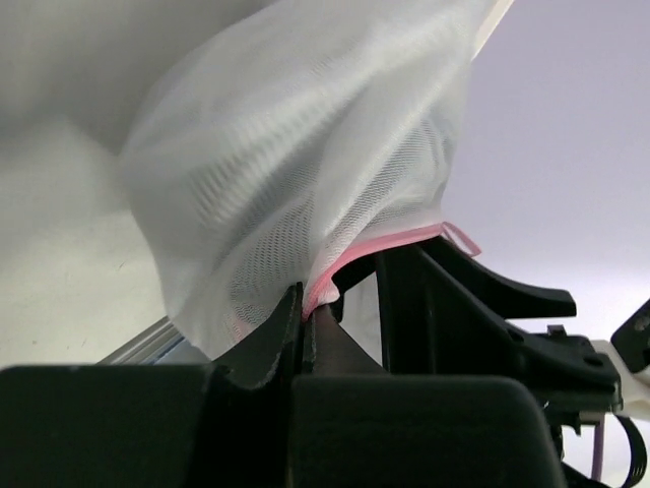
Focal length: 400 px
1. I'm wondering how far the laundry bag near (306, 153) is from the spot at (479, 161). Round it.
25 in.
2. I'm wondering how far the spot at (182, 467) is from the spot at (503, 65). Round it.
30 in.
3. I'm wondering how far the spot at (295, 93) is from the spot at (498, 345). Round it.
6 in.
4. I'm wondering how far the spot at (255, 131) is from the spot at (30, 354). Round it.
7 in.
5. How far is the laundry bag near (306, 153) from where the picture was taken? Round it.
6 in.
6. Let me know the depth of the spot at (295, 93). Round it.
6 in.
